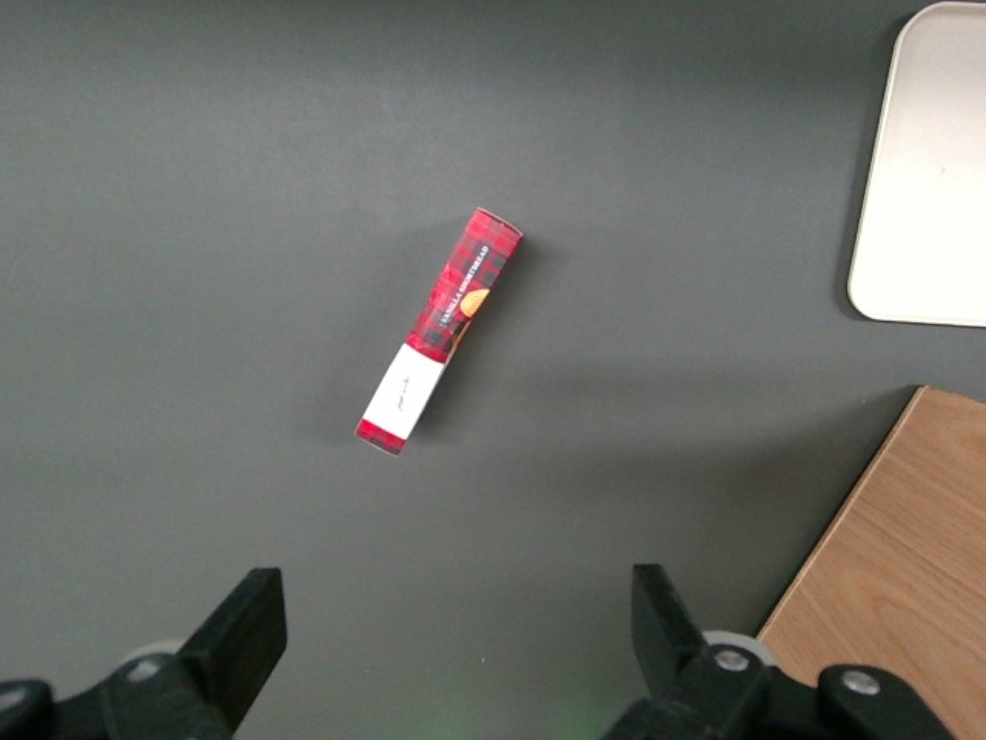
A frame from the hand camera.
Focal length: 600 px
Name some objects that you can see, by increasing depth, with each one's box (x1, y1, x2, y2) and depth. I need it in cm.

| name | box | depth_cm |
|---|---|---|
| red plaid box | [356, 210, 522, 455] | 44.9 |
| wooden board | [760, 387, 986, 738] | 50.4 |
| white tray | [849, 2, 986, 327] | 53.6 |

